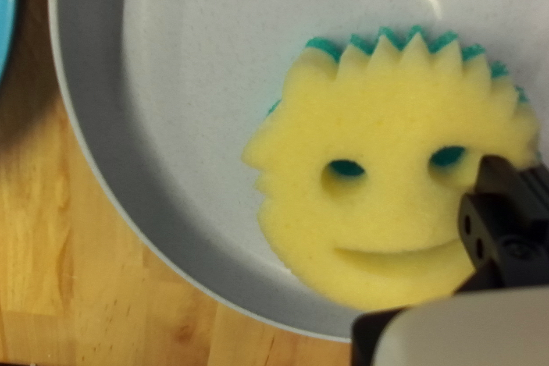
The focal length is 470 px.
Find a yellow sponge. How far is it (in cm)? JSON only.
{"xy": [394, 122], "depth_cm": 14.6}
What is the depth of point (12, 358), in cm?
25.3
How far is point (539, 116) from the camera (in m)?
0.192
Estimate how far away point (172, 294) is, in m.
0.235
